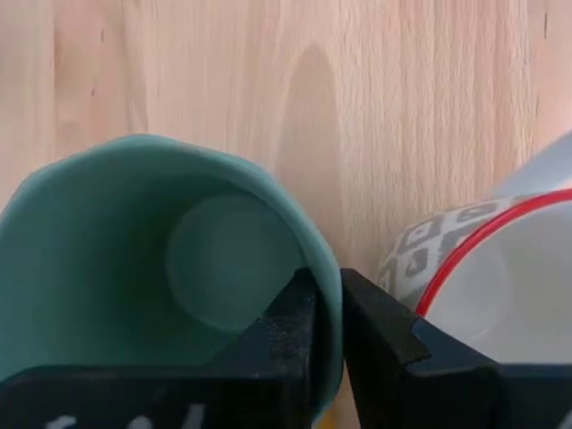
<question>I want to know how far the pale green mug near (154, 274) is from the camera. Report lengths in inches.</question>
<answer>6.1 in</answer>
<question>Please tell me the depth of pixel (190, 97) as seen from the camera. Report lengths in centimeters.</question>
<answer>19.2 cm</answer>
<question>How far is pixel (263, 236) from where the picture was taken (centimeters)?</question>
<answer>15.4 cm</answer>
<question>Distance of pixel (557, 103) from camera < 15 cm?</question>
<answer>no</answer>
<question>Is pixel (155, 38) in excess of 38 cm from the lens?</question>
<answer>no</answer>
